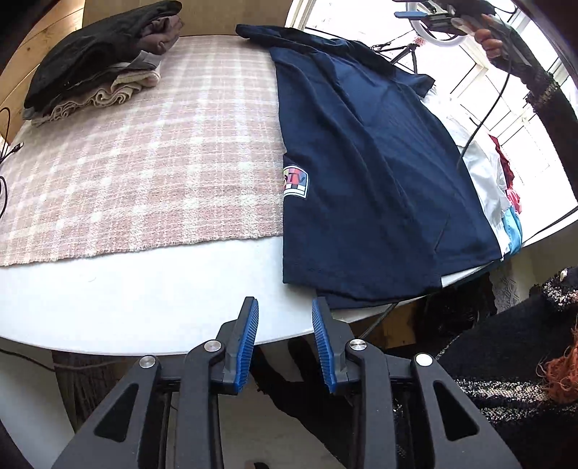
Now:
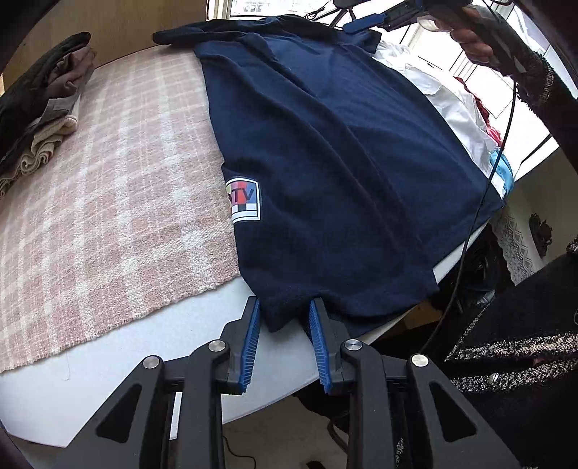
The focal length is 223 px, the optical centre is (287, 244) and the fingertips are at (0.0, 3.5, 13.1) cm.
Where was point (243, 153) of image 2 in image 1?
[300, 150]
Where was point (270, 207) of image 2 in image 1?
[313, 195]
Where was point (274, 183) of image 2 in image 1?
[317, 182]
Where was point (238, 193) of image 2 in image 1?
[293, 176]
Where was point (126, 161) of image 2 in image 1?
[202, 126]
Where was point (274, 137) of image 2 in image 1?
[325, 147]
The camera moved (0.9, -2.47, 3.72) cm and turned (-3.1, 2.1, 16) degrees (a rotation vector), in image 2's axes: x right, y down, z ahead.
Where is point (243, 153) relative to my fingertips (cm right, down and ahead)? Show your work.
In image 1: (300, 150)
Lens distortion: too large to triangulate
Depth ~ 14.8 cm
Right of the camera ~ -3.1 cm
Down from the camera ~ -6.5 cm
From the fingertips = (right, down, depth) - fingertips = (-3.1, -6.5, 14.8) - (0.0, 3.5, 13.1) = (-3.1, -10.0, 1.7) cm
Between the fingers? no
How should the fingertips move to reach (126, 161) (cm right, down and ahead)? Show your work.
In image 1: (202, 126)
Lens distortion: too large to triangulate
Depth ~ 14.4 cm
Right of the camera ~ -13.8 cm
Down from the camera ~ -7.1 cm
From the fingertips = (right, down, depth) - fingertips = (-13.8, -7.1, 14.4) - (0.0, 3.5, 13.1) = (-13.8, -10.6, 1.3) cm
Between the fingers? no
